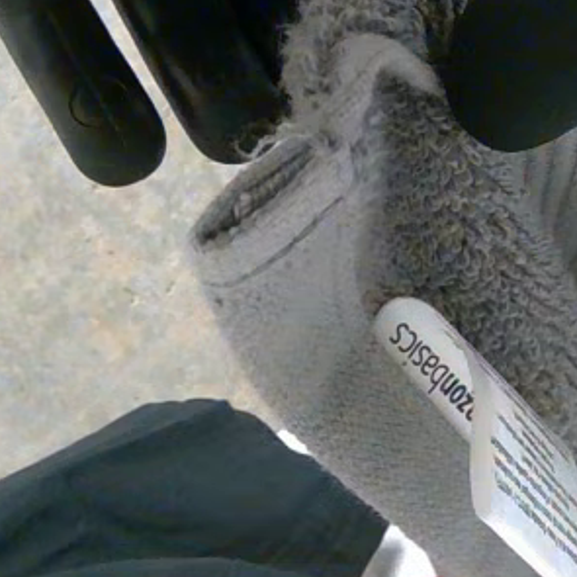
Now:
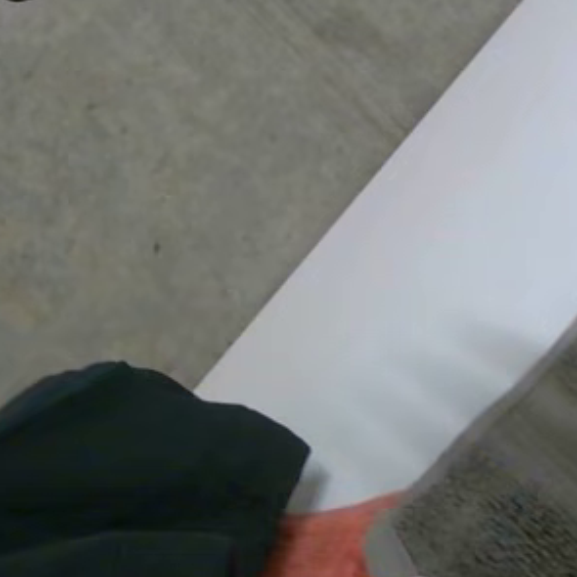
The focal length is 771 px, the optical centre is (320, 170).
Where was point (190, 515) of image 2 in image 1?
[279, 559]
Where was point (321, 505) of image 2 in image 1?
out of view
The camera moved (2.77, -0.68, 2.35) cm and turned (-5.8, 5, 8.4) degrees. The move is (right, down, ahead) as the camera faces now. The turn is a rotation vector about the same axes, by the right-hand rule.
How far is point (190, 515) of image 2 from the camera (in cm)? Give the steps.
In image 1: (279, 559)
Lens distortion: small
Without the rotation = (279, 559) rotated by (5.8, -5, -8.4) degrees = (264, 474)
Shift in x = 264 - 190 = 74 px
Pixels from centre = 264 - 320 = -56 px
Depth = (focal length * move right - pixels from centre * move ahead) / shift = (771 * 2.77 - (-56) * 2.35) / 74 = (2135.67 - (-131.6)) / 74 = 2267.27 / 74 = 30.6 cm
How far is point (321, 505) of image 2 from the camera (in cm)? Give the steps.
In image 1: out of view, so can't triangulate
Depth by eye ≈ 36.3 cm
